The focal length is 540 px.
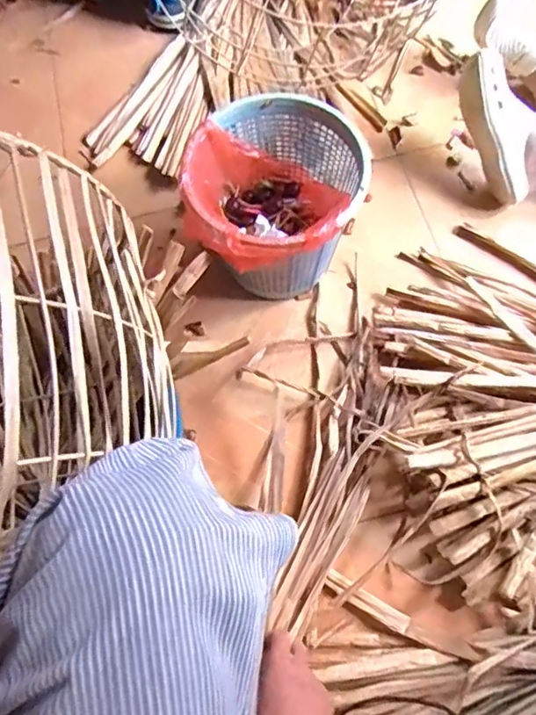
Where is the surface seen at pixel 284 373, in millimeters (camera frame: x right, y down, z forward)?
(25, 25, 832)

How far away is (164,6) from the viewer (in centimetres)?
99.1

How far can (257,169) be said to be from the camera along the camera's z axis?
0.822 m

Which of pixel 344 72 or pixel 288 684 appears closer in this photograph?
pixel 288 684

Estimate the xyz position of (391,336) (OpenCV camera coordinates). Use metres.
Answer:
(0.189, -0.032, 0.825)

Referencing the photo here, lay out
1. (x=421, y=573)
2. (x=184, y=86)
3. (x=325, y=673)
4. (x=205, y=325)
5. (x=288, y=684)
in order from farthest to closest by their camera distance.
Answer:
(x=184, y=86) > (x=205, y=325) > (x=421, y=573) > (x=325, y=673) > (x=288, y=684)

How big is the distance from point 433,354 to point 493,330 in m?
0.103

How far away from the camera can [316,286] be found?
0.888 meters

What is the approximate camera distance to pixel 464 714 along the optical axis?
0.636 meters

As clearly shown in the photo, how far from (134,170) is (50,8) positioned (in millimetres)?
472

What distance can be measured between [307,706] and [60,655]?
34.7 cm

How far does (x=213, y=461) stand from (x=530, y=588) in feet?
1.495

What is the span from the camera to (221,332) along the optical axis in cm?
86.6

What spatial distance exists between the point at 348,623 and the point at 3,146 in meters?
0.666

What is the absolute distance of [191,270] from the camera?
2.258 feet

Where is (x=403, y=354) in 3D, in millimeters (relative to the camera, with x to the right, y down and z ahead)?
(202, -5, 803)

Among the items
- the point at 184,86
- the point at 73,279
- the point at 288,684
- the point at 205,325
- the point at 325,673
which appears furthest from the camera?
the point at 184,86

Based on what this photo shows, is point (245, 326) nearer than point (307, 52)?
Yes

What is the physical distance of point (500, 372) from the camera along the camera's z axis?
0.762 metres

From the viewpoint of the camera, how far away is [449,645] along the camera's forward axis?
26.44 inches

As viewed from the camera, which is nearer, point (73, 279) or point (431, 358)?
point (73, 279)

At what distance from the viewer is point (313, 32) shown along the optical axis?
1.074m

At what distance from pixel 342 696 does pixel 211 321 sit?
54.8 cm
